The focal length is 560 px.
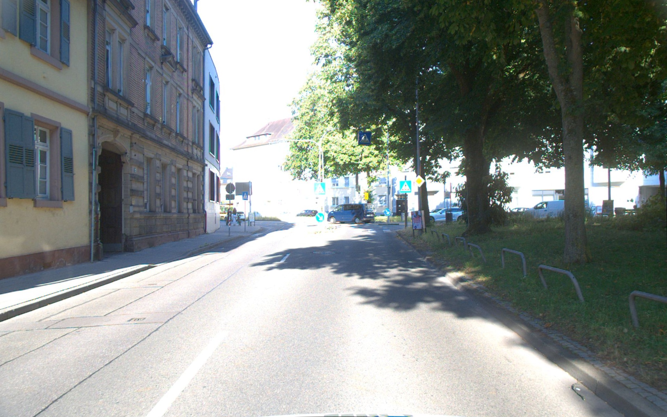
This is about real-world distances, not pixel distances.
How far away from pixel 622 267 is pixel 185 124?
2409 centimetres

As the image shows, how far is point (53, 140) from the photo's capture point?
48.6 ft

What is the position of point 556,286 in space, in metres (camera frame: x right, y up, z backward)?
(3.48, -1.25, -8.98)

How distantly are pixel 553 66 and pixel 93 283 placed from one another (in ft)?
35.4

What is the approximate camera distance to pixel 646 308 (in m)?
7.08

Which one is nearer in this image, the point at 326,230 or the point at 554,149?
the point at 554,149

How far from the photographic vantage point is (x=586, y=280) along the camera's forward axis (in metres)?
9.55

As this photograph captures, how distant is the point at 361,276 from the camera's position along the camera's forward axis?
12685mm

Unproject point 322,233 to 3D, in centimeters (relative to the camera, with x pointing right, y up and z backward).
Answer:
(-96, -159, -3296)

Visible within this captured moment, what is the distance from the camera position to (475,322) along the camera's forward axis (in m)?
7.66

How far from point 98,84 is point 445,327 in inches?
554

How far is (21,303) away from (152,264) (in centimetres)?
688

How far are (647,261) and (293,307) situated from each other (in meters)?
6.85

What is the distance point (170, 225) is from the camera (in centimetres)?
2609

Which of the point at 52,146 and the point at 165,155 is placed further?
the point at 165,155

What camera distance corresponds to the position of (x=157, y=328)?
286 inches

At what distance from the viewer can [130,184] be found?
20.6 metres

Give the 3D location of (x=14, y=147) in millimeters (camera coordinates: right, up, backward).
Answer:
(-7235, 1228, -12497)

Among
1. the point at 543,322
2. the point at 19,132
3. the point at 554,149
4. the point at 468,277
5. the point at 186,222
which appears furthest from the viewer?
the point at 186,222

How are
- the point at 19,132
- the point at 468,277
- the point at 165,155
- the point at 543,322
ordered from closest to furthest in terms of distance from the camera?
1. the point at 543,322
2. the point at 468,277
3. the point at 19,132
4. the point at 165,155

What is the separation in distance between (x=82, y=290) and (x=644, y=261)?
1099cm

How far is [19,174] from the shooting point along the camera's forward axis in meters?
12.7
